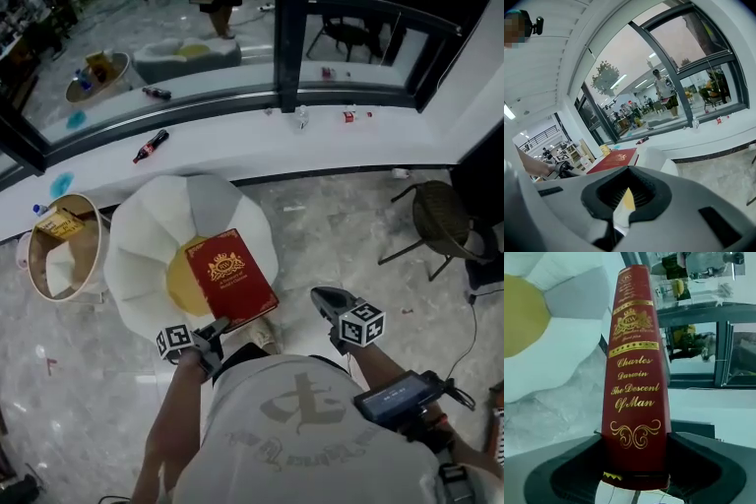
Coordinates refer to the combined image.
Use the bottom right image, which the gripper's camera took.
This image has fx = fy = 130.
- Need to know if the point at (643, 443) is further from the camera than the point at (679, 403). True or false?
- False
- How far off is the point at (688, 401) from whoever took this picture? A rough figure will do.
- Around 140 cm
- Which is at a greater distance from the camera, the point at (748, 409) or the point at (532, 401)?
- The point at (748, 409)
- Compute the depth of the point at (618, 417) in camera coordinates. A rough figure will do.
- Around 11 cm
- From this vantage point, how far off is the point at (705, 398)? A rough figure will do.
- Around 133 cm
